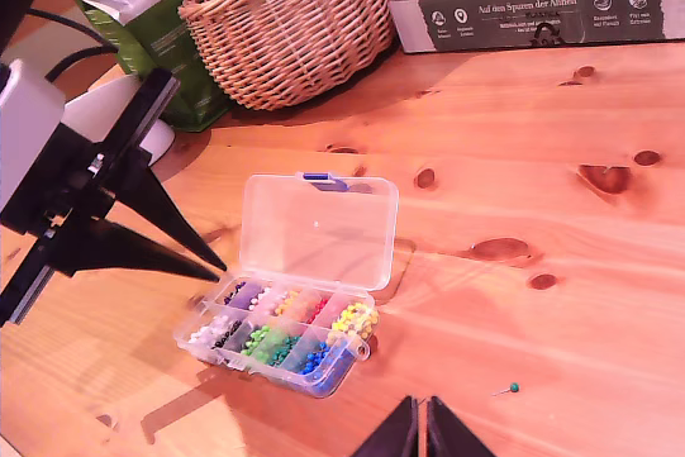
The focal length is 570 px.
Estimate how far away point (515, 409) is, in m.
0.256
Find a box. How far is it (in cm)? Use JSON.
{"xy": [279, 322], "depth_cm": 34.3}
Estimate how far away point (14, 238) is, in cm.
63.0
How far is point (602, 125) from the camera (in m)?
0.382
